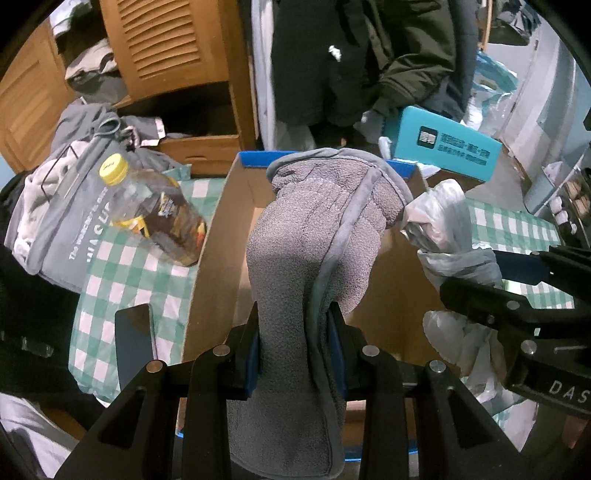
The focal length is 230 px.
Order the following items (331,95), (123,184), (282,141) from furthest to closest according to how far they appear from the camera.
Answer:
(282,141), (331,95), (123,184)

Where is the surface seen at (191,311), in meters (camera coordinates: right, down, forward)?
(-0.086, 0.052, 0.171)

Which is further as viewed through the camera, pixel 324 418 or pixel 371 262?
pixel 371 262

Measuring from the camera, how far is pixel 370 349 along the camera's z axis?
7.7 cm

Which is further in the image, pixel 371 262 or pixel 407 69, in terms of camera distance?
pixel 407 69

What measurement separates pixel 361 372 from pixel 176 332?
0.940 feet

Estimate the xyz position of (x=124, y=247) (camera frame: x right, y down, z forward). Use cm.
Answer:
(-30.6, -0.2, 32.5)

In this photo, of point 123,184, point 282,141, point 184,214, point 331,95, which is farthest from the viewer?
point 282,141

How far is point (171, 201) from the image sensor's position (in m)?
0.22

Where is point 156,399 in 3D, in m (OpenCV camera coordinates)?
(-0.043, 0.046, 0.048)

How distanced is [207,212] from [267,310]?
29.7 centimetres

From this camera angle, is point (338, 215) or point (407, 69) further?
point (407, 69)

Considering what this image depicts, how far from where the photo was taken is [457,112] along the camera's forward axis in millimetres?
381

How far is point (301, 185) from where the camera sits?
0.12 metres

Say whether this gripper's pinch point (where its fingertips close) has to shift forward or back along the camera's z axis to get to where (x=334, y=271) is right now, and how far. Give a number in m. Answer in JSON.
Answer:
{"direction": "back", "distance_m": 0.021}

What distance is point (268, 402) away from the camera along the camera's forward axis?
81 millimetres

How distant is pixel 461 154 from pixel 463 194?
0.52 meters

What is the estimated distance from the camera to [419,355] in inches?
7.94

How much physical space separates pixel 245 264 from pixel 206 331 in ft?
0.41

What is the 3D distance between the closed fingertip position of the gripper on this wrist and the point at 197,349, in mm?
111

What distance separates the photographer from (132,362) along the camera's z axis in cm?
23.3

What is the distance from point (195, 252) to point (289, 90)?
414 mm

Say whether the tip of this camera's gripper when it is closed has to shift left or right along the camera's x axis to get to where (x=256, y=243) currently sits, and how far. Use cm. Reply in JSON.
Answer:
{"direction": "left", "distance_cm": 1.8}

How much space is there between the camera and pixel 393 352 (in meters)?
0.24

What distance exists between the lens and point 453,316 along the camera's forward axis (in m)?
0.10

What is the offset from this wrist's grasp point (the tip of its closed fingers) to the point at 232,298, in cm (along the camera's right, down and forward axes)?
(-7.5, 2.6, 13.7)

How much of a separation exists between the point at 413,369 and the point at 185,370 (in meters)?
0.09
